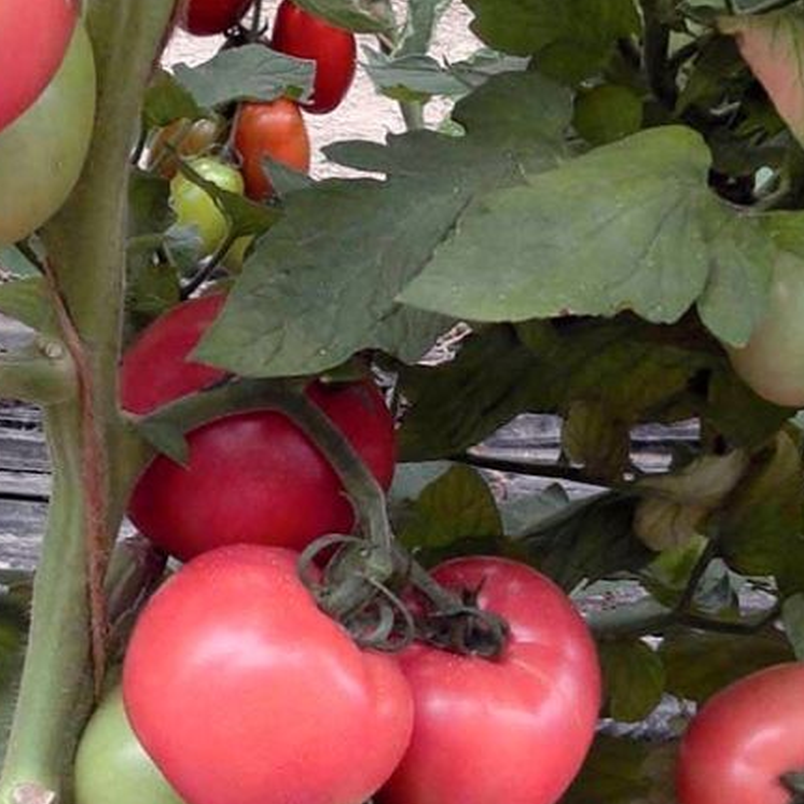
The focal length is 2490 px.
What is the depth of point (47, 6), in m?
0.563
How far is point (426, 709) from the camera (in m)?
0.666
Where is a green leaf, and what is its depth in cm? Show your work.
Location: (582, 237)
Edges: (407, 293), (706, 198)
Size in the image = √((706 - 407)² + (293 - 198)²) = 314 px
Physical size ≈ 8.0 cm
Depth = focal length · physical size / size in the image = 2490 · 8.0 / 314 = 63.4 cm
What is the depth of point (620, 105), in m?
0.733
